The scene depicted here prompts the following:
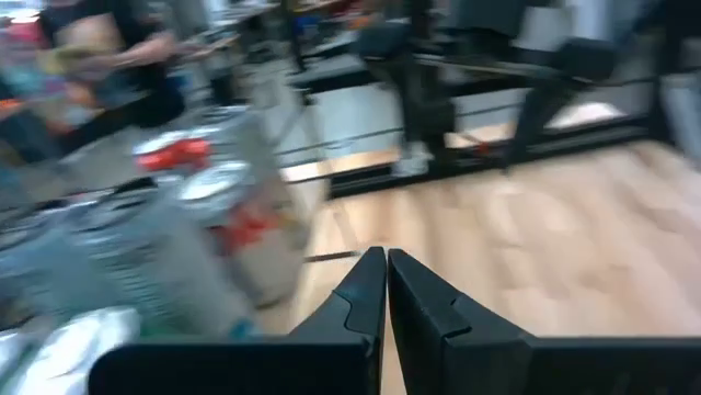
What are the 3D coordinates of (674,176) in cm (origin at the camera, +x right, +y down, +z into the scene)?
(47.3, -3.6, 51.7)

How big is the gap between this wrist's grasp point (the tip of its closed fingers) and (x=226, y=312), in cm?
17.1

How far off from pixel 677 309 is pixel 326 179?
58.6 centimetres

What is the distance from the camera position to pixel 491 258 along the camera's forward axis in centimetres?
48.8

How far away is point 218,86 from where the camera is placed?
4.071 meters

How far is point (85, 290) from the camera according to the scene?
0.221m

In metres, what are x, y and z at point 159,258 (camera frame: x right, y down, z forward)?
(-0.111, 0.033, 0.201)

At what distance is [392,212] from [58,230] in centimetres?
49.0

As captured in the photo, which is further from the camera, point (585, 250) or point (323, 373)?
point (585, 250)

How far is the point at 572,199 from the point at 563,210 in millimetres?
31

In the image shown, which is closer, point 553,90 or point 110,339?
point 110,339

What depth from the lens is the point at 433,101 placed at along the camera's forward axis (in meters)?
0.595

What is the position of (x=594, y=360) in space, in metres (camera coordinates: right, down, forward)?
(0.024, 0.016, 0.035)

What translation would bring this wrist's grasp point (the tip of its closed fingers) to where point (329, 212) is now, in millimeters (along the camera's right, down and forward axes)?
(-58, 4, 579)

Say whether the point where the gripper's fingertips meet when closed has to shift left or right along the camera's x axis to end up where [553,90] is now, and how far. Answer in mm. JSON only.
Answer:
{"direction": "right", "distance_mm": 132}

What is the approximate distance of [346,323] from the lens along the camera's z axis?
61mm

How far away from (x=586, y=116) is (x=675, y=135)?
0.143 meters

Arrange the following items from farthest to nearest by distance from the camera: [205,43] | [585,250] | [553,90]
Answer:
[205,43]
[585,250]
[553,90]

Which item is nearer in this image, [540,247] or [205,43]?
[540,247]

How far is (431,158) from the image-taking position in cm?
67.5

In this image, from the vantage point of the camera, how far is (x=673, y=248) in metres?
0.422

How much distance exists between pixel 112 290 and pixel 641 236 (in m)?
0.566

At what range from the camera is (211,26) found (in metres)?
4.597

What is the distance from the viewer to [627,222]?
472 millimetres

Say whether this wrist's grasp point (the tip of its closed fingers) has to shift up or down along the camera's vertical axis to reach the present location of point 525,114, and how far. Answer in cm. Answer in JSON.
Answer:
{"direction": "up", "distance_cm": 8.4}

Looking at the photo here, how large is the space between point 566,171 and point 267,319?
53.9cm

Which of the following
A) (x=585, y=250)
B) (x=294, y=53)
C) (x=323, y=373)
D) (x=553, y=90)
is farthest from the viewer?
(x=294, y=53)
